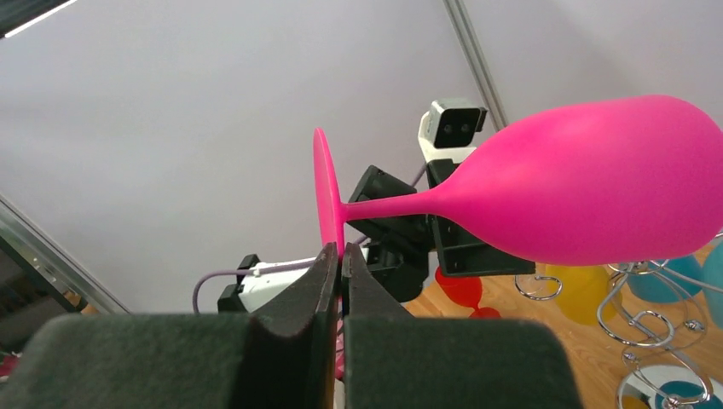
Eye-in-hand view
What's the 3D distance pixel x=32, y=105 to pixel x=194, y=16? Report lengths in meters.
0.326
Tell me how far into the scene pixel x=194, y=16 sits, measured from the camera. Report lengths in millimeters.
702
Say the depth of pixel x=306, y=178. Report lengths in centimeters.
86.3
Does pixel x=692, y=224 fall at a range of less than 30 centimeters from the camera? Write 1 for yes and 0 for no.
1
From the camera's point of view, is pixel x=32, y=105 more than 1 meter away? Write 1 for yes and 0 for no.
0
